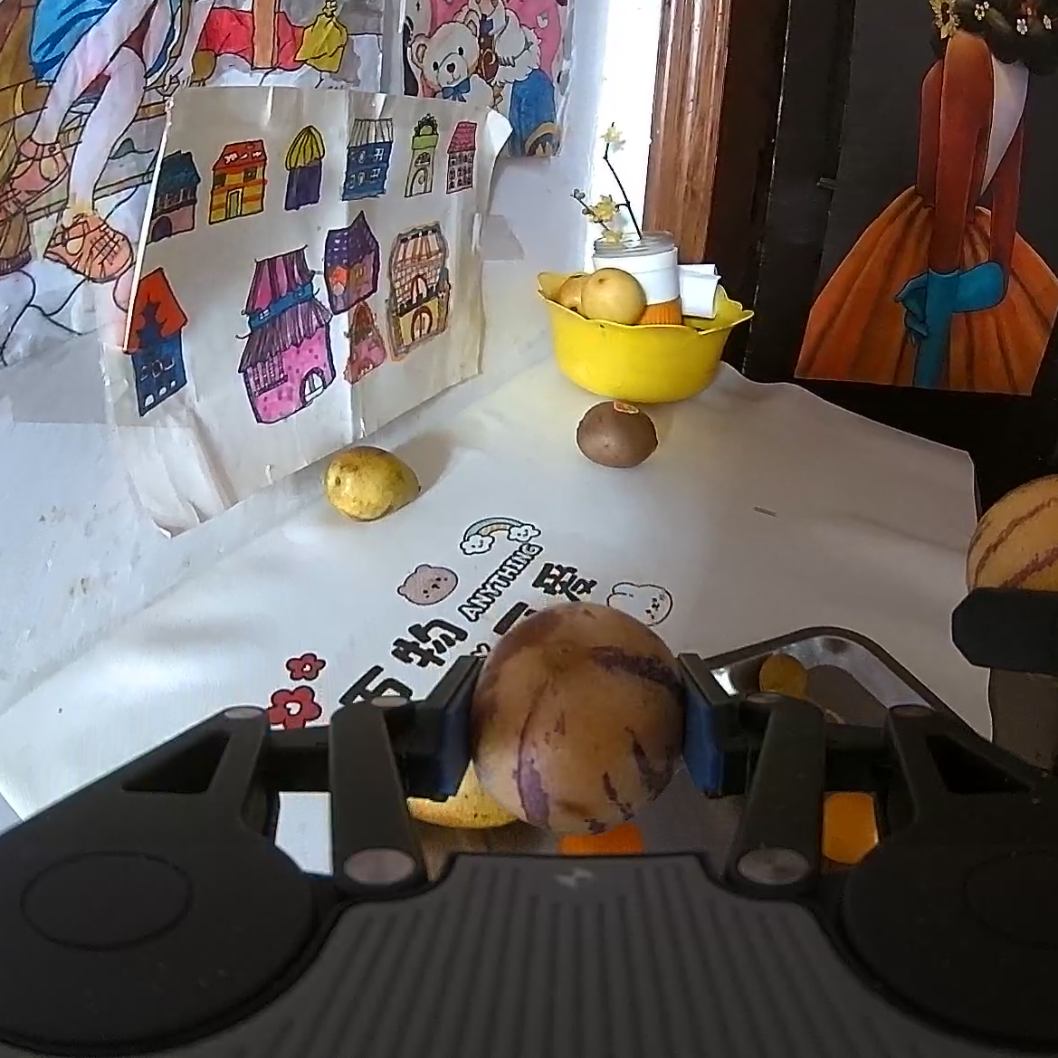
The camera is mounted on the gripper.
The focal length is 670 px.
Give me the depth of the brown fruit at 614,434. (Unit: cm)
Close to 53.4 cm.

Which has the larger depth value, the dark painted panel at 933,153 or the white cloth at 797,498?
That would be the dark painted panel.

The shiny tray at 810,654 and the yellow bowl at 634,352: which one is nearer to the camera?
It looks like the shiny tray is nearer.

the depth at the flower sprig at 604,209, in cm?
That's 65.0 cm.

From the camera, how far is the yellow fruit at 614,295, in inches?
Close to 22.1 in.

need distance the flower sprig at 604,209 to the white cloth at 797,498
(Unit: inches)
Best guess: 14.1 in.

